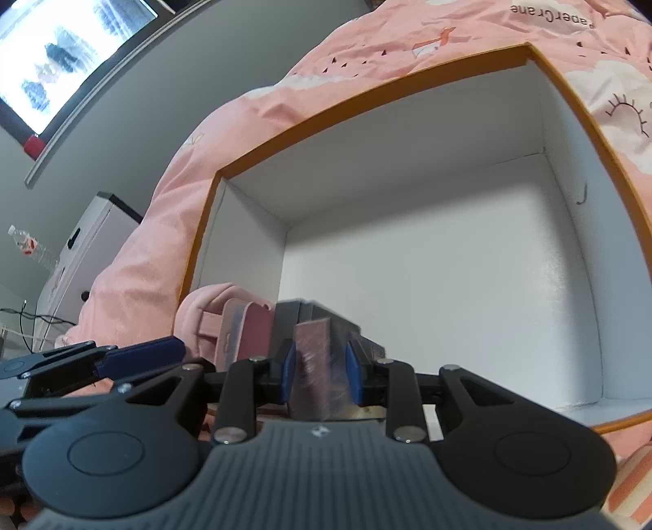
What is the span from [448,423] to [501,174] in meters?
0.241

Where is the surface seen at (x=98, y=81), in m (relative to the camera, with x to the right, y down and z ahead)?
(-0.949, -0.822, 0.840)

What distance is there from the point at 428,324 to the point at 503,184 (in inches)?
5.48

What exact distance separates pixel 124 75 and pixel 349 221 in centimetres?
130.0

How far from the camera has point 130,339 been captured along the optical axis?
23.3 cm

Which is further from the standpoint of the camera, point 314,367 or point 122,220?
point 122,220

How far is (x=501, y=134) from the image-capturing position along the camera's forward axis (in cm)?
20.0

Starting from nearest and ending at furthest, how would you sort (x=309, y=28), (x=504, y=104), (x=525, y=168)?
(x=504, y=104)
(x=525, y=168)
(x=309, y=28)

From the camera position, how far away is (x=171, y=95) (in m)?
1.061

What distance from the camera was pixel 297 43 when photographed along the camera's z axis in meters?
1.344

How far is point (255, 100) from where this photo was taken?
390 millimetres

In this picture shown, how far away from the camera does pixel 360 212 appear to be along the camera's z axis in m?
0.305

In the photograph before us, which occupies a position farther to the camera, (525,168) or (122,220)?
(122,220)

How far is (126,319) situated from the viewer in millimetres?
242

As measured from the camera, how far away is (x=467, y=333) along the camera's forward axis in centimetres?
20.3

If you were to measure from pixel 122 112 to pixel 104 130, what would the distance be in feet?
0.343

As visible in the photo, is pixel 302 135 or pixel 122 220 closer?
pixel 302 135

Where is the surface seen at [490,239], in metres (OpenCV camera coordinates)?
(0.136, -0.028, 0.217)

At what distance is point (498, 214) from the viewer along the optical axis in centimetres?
21.9

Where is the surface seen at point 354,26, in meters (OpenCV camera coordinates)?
(0.083, -0.605, 0.561)

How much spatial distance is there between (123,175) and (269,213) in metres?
1.108

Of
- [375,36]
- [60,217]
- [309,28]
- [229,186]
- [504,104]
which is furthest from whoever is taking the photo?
[309,28]

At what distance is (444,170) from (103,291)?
0.367 metres
